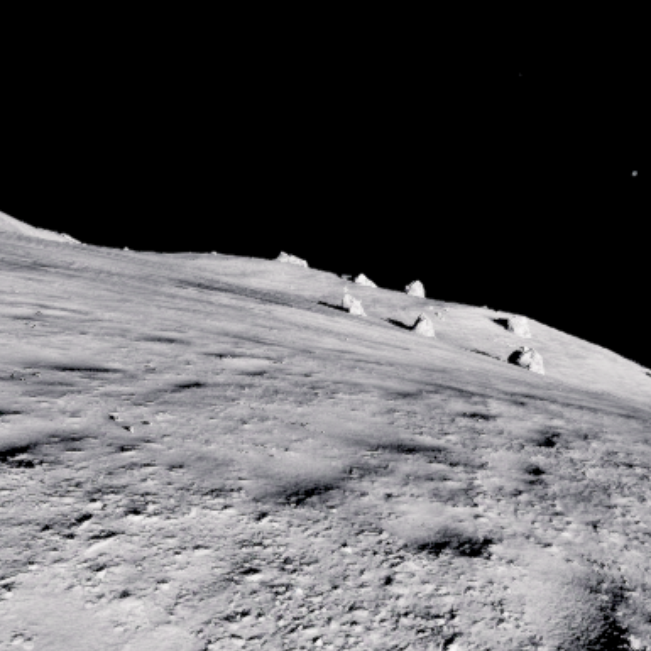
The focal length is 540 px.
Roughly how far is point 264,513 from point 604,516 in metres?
3.03

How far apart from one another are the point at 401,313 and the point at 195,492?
222 feet

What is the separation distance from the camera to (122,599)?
282cm

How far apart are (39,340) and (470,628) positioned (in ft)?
23.0

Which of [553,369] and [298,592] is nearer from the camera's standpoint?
[298,592]

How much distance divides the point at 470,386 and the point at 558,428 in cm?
278

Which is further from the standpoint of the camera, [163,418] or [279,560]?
[163,418]

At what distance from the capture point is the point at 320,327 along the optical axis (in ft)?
53.4

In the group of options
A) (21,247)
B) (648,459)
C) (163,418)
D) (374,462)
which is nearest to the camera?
(374,462)

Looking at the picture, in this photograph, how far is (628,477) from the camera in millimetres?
5962

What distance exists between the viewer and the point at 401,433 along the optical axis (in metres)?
6.14

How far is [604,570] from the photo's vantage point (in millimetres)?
3690

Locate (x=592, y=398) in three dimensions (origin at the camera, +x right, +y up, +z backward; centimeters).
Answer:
(717, -195, -1399)

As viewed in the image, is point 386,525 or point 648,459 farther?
point 648,459

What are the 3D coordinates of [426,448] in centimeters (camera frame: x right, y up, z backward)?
(110, -130, -574)

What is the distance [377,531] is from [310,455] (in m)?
1.34

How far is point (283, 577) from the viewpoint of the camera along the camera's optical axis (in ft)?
10.3

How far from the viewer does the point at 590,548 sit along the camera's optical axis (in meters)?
4.00

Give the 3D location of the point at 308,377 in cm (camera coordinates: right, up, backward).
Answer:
(-21, -79, -834)

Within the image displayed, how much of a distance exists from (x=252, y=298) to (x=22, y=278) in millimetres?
9163

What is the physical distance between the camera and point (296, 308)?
21.6 meters

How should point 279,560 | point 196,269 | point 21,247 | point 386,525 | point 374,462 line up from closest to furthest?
point 279,560
point 386,525
point 374,462
point 21,247
point 196,269

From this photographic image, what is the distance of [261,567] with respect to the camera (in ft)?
10.5
